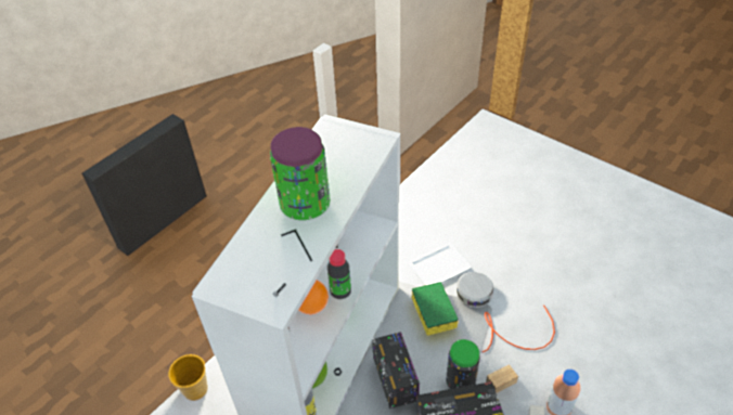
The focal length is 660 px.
Is the box located at (460, 410) nearer to the camera than point (283, 170), or the other way round?
Answer: Point (283, 170).
Depth of the block located at (502, 378) from the viewer? Measure in cm.
Answer: Approx. 139 centimetres.
Distance of point (467, 279) from the lens? Measure in cm.
Answer: Approx. 156 centimetres.
How far does point (210, 307) lie from the point of view of this shot? Measure in cm.
Answer: Approx. 100 centimetres.
Next, the distance between the box located at (460, 410) and the block located at (502, 378). Measure in cm.
Answer: Approx. 13 centimetres.
Let me know the depth of point (151, 194). Measure in cm.
Answer: Approx. 282 centimetres.
Please determine how far apart point (210, 307) and point (386, 214) are. Measure in cm.
Answer: Approx. 51 centimetres.
how far is it point (436, 392) to point (467, 279)
Measure in cm.
Answer: Approx. 32 centimetres.
